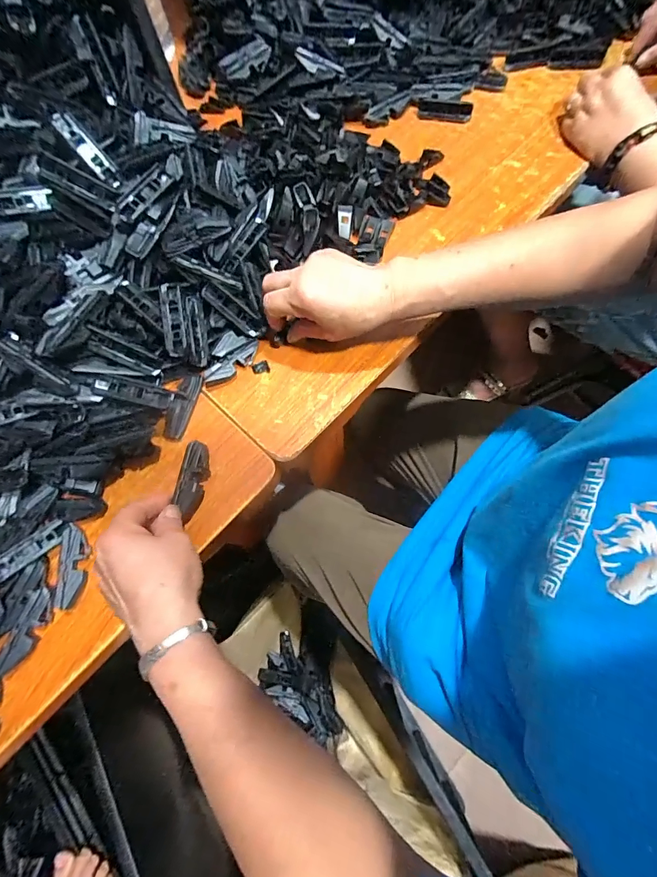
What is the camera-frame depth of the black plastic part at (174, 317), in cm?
38.7
